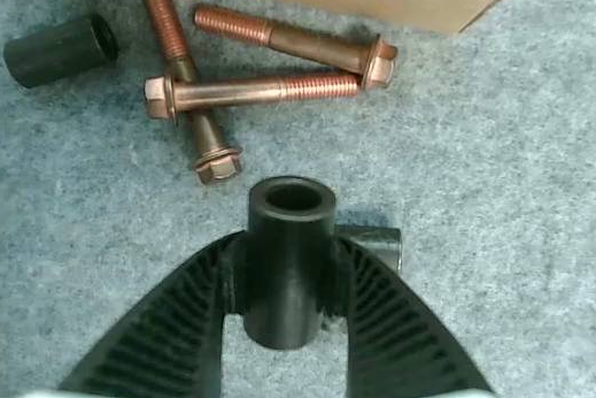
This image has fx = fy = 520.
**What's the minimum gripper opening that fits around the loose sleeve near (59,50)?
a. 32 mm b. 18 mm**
b. 18 mm

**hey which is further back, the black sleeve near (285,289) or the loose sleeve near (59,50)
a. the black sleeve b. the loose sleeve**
b. the loose sleeve

